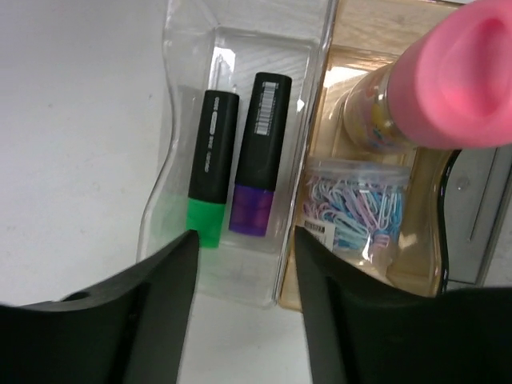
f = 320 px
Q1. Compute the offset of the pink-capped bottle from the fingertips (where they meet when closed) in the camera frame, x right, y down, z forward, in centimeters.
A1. [6.0, -5.0, -6.4]

